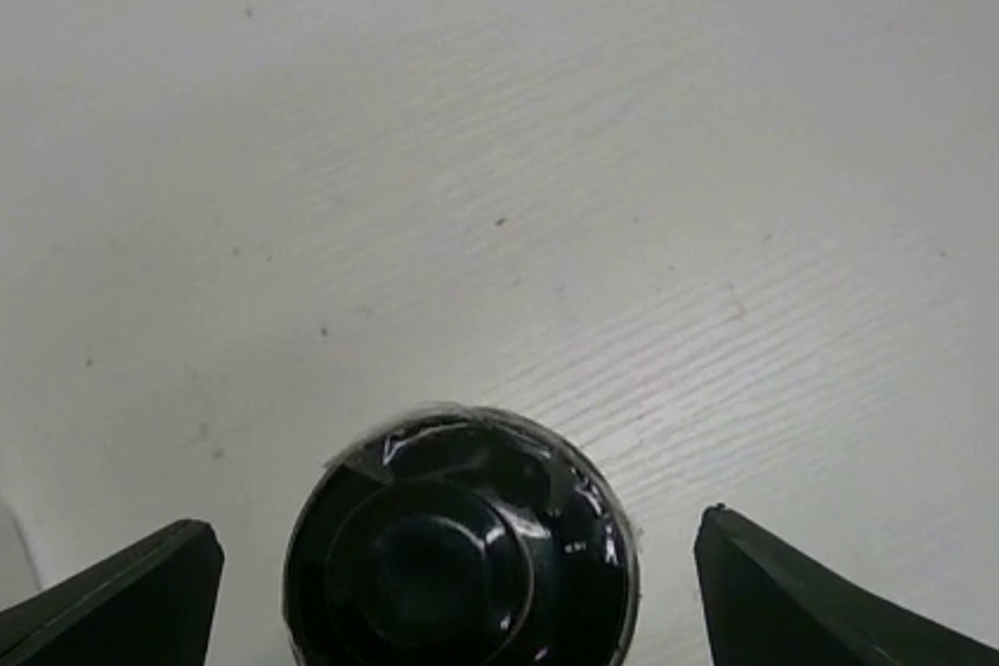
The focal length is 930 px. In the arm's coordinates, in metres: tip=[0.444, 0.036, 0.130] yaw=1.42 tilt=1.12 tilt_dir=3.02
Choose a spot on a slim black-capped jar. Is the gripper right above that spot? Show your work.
Slim black-capped jar: at (464, 567)
Going straight down, the gripper lands at: (454, 537)
Gap right in the image ≈ 0.004 m
Gap up in the image ≈ -0.008 m
Image right, in the arm's axes = (cos(yaw), sin(yaw)) = (cos(1.42), sin(1.42)) = (0.150, 0.989)
Image up, in the arm's axes = (-sin(yaw), cos(yaw)) = (-0.989, 0.150)
Move = gap right × image right + gap up × image up = 0.004 × (0.150, 0.989) + (-0.008) × (-0.989, 0.150) = (0.009, 0.003) m
Goal = tip + move = (0.444, 0.036) + (0.009, 0.003) = (0.453, 0.039) m
Distance to move = √(0.009² + 0.003²) = 0.009 m
Lined up (within 0.02 m)? 0.009 < 0.02, so yes
